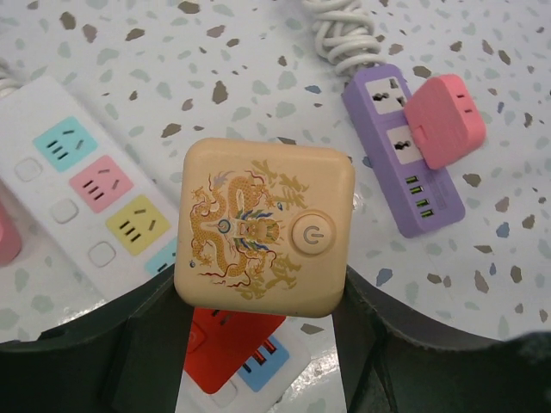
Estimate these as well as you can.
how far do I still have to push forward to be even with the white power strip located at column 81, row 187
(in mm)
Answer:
approx. 94 millimetres
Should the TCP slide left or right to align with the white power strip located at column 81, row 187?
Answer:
left
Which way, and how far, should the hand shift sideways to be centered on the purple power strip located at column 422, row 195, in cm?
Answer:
right: 12.9 centimetres
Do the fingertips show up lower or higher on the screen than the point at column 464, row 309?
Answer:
higher
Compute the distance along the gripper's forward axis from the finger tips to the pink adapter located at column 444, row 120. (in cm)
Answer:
approx. 13.9 centimetres
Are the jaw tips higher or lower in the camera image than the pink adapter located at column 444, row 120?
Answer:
lower
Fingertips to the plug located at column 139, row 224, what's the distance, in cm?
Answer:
approx. 13.4 centimetres
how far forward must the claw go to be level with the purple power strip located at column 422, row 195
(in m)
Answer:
approx. 0.116 metres
